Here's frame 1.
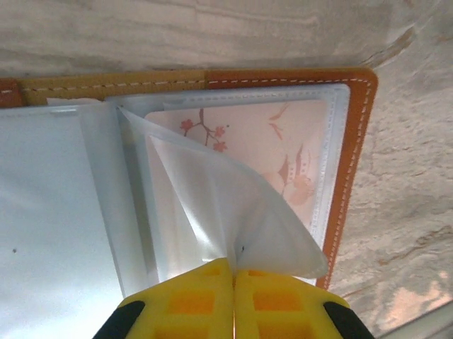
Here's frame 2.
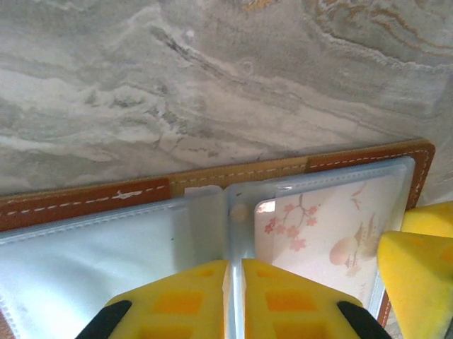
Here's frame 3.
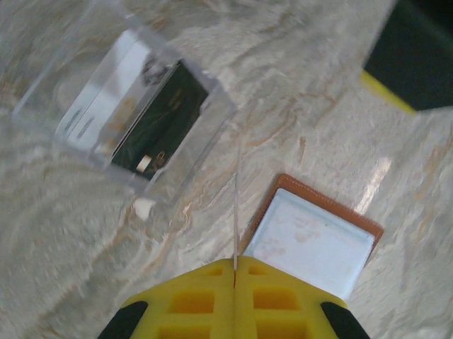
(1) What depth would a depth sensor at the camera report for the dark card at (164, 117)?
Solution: 21 centimeters
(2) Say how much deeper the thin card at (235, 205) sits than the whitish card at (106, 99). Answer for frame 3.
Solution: 5 centimeters
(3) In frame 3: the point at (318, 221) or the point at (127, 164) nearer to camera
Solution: the point at (127, 164)
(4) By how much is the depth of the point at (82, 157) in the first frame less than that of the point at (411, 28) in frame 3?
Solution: 3 centimeters
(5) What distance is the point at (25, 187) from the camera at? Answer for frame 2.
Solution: 7 centimeters
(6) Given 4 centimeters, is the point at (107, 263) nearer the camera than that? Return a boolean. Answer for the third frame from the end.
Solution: false
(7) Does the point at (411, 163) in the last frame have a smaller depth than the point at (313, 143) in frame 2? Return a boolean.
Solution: false
